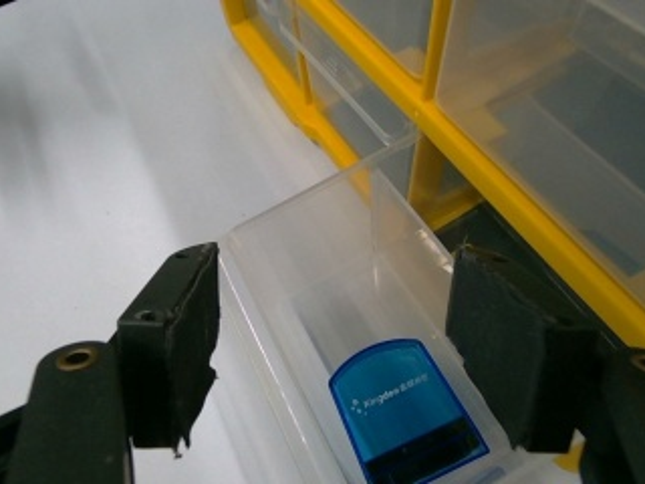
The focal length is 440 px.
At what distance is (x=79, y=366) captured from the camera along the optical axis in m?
0.063

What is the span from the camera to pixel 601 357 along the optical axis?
7.0 cm

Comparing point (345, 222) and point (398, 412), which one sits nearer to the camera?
point (398, 412)

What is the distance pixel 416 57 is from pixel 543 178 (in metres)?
0.066

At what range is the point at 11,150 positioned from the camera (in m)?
0.355

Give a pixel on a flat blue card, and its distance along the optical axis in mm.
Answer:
[404,408], 186 mm

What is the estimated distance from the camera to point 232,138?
13.27 inches

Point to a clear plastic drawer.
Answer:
(289, 243)

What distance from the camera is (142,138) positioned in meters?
0.347

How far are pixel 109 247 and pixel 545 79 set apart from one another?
278mm

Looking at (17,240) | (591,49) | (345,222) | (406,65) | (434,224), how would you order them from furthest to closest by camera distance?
(17,240)
(434,224)
(345,222)
(406,65)
(591,49)

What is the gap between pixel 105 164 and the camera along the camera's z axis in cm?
33.7

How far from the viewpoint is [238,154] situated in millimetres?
328

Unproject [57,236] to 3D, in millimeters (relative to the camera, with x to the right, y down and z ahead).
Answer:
(-195, -4, 308)

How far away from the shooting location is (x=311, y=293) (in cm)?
26.8

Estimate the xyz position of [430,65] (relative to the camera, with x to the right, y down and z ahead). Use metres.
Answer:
(0.038, -0.063, 0.160)

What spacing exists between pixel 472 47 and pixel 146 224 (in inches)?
9.60

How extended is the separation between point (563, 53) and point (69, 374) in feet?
0.428

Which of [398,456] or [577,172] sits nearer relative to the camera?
[577,172]
